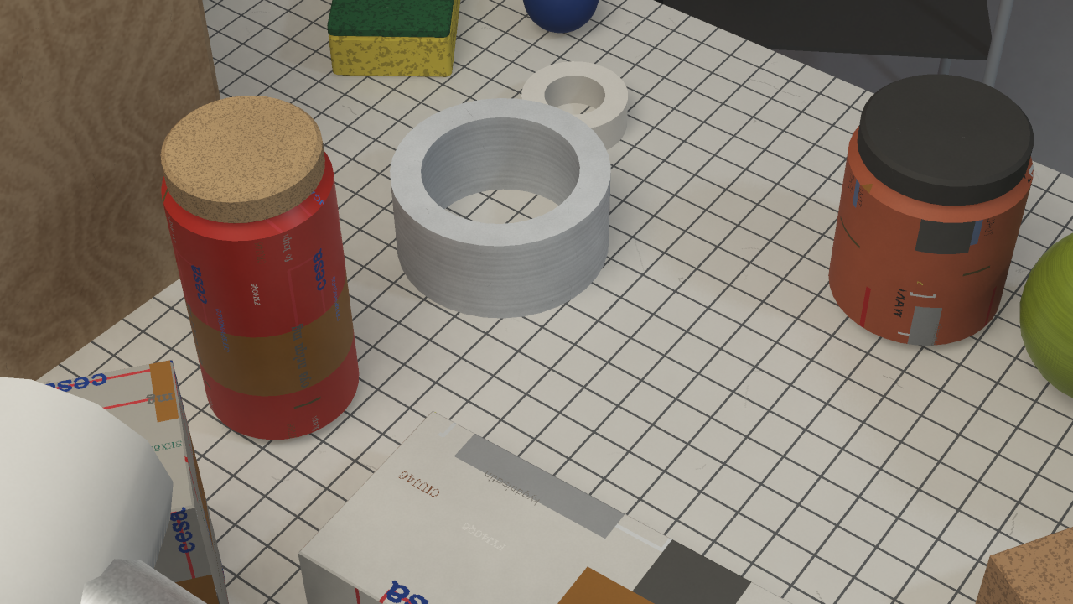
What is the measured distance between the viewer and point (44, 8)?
27.50 inches

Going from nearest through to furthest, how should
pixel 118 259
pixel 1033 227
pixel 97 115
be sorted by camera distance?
1. pixel 97 115
2. pixel 118 259
3. pixel 1033 227

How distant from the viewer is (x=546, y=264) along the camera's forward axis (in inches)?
31.76

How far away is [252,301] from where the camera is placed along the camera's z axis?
70.4 centimetres

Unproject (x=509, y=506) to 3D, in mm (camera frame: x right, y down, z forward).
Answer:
(-11, 82, 700)

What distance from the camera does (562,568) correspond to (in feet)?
2.23

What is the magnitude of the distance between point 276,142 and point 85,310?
17.0cm

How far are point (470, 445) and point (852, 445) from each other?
0.572 ft

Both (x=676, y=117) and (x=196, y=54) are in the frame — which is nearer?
(x=196, y=54)

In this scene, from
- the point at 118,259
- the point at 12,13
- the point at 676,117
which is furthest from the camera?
the point at 676,117

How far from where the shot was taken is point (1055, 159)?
1998 mm

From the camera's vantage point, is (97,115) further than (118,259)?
No

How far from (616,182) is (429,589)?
29.1 cm

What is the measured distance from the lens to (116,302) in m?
0.82

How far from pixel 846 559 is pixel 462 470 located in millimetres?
166

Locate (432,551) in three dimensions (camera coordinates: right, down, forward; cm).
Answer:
(-4.1, 9.8, 68.5)

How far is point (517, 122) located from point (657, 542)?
0.26m

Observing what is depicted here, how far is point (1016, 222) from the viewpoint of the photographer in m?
0.77

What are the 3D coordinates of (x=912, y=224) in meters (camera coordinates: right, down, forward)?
(0.163, -0.034, 0.752)

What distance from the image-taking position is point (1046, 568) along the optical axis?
671 millimetres

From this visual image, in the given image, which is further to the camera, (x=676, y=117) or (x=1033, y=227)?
(x=676, y=117)

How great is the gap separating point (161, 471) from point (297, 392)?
0.32m

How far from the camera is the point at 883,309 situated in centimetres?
79.5
